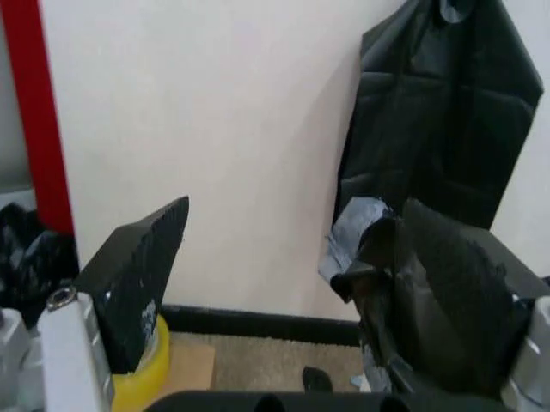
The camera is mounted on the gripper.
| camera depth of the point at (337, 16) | 43.1 centimeters |
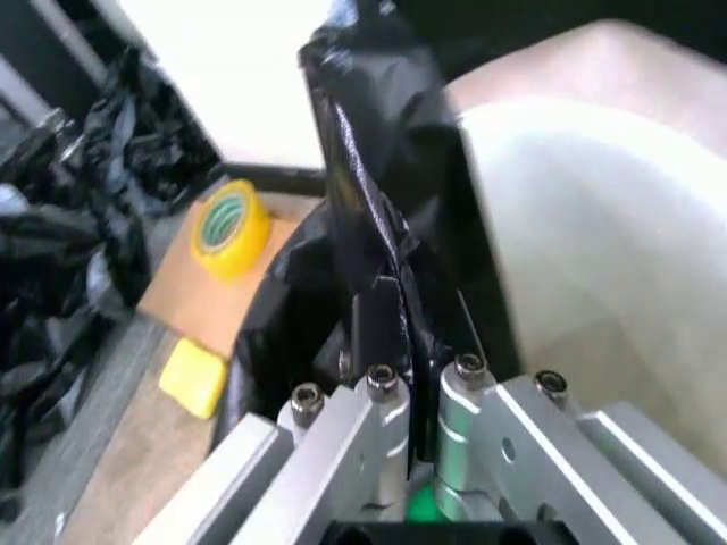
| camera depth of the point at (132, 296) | 69.2 centimeters |
